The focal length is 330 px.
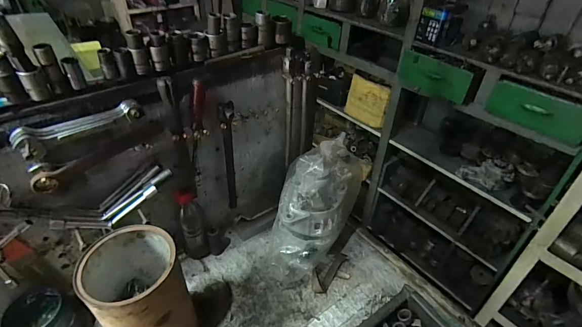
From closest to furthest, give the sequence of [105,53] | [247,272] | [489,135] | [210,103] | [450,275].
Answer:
[105,53] < [210,103] < [247,272] < [489,135] < [450,275]

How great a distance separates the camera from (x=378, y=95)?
1.43 m

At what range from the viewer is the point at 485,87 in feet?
3.42

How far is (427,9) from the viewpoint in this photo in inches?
42.62

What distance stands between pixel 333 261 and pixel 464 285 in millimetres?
1053

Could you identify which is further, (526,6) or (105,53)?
(526,6)

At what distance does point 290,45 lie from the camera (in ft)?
2.01

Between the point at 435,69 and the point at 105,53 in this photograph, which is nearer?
the point at 105,53

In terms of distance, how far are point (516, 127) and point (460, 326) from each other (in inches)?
27.03

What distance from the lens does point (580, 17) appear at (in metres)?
1.01

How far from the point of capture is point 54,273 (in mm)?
565

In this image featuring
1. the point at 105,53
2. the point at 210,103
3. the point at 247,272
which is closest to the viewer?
the point at 105,53

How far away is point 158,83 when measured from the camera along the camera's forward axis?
0.49 metres

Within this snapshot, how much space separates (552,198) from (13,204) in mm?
1296

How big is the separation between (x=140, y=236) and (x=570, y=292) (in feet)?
4.24

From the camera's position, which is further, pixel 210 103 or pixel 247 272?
pixel 247 272

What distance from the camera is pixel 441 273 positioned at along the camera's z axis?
1.53 metres

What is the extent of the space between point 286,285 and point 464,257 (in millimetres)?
1057

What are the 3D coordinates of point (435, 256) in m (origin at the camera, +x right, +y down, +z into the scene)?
(0.685, 0.443, 1.551)

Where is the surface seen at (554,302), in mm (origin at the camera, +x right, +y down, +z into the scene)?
(859, 453, 1067)

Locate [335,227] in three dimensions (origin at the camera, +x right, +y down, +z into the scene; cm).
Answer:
(9.2, 13.1, 67.3)

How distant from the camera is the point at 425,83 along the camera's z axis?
1163mm

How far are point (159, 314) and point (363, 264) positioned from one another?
0.43 m
